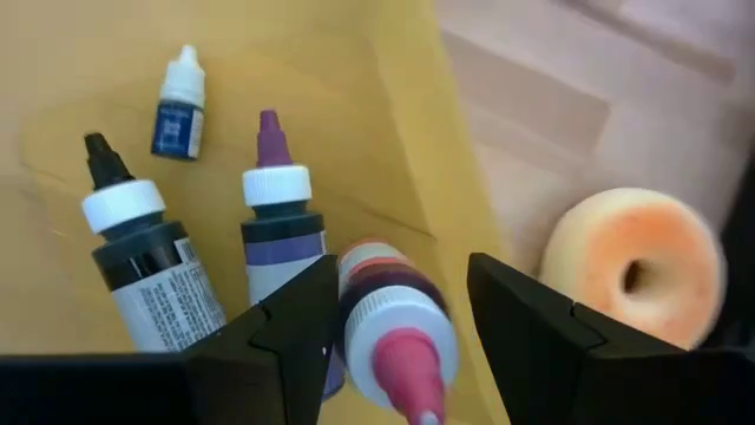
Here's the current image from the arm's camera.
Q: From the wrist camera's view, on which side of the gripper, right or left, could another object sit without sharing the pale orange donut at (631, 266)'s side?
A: left
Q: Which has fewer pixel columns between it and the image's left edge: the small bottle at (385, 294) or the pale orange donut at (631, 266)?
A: the small bottle
